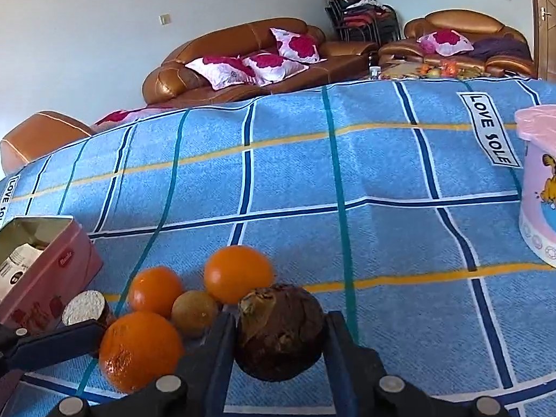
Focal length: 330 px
To move the view from the small brown kiwi-like fruit at (x=193, y=313) over to the dark wrinkled fruit at (x=279, y=335), should the camera pan left or right?
right
A robot ignoring depth compares the image sizes of the dark wrinkled fruit at (x=279, y=335) and the small brown kiwi-like fruit at (x=193, y=313). Would it overestimate or underestimate the true size of the dark wrinkled fruit at (x=279, y=335) relative to the small brown kiwi-like fruit at (x=193, y=313)?
overestimate
With col = int(2 * x / width), which index would the small brown kiwi-like fruit at (x=193, y=313) get, column 0 or column 1?
column 0
